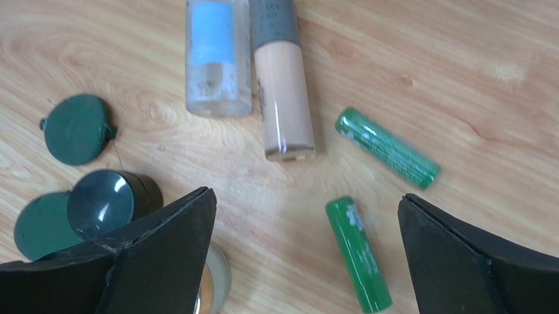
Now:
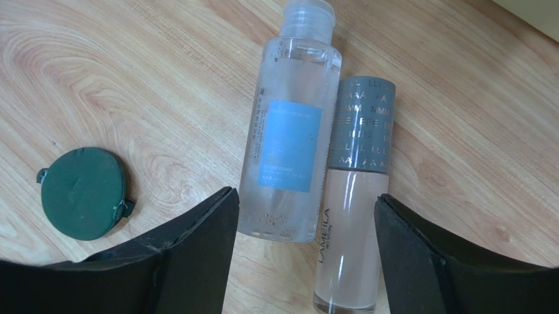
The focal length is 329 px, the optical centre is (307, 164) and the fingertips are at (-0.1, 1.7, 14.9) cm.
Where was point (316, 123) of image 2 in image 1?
[229, 13]
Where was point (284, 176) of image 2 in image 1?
[211, 53]
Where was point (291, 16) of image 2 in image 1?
out of view
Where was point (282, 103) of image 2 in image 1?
[200, 5]
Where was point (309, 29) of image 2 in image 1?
out of view
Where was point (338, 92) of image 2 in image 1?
out of view
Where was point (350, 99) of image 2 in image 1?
out of view
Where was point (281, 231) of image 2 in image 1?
[217, 94]
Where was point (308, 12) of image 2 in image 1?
out of view
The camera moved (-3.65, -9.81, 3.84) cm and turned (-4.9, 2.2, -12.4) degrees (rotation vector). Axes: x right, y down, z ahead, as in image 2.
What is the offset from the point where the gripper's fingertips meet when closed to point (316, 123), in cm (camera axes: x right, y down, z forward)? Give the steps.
Same point in image 1: (229, 13)
Lens distortion: small
Corrected for the turn = (229, 13) rotated by (4.9, -2.2, 12.4) degrees = (251, -39)
Shift in y = -39 - 123 = -162 px
Pixels from centre = -39 - 164 = -203 px
Depth = (focal length * move down - pixels from centre * move ahead) / shift = (329 * (-9.81) - (-203) * 3.84) / (-162) = (-3227.49 - (-779.52)) / (-162) = -2447.97 / (-162) = 15.1 cm
Right of the camera = (x - centre x) * depth / focal length = (316 - 307) * 15.1 / 329 = 0.4 cm
Down from the camera = (y - centre y) * depth / focal length = (123 - 164) * 15.1 / 329 = -1.9 cm
From the fingertips = (right, down, depth) - fingertips = (0.4, -1.9, 15.1) - (-0.1, 1.7, 14.9) = (0.5, -3.6, 0.2) cm
Would closing now pinch that exact spot? no
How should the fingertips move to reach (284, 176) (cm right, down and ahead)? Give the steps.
Same point in image 1: (211, 53)
Lens distortion: small
Corrected for the turn = (211, 53) rotated by (4.9, -2.2, 12.4) degrees = (224, -1)
Shift in y = -1 - 176 = -177 px
Pixels from centre = -1 - 164 = -165 px
Depth = (focal length * move down - pixels from centre * move ahead) / shift = (329 * (-9.81) - (-165) * 3.84) / (-177) = (-3227.49 - (-633.6)) / (-177) = -2593.89 / (-177) = 14.7 cm
Right of the camera = (x - centre x) * depth / focal length = (284 - 307) * 14.7 / 329 = -1.0 cm
Down from the camera = (y - centre y) * depth / focal length = (176 - 164) * 14.7 / 329 = 0.5 cm
From the fingertips = (right, down, depth) - fingertips = (-1.0, 0.5, 14.7) - (-0.1, 1.7, 14.9) = (-0.9, -1.2, -0.2) cm
Would closing now pinch that exact spot? maybe
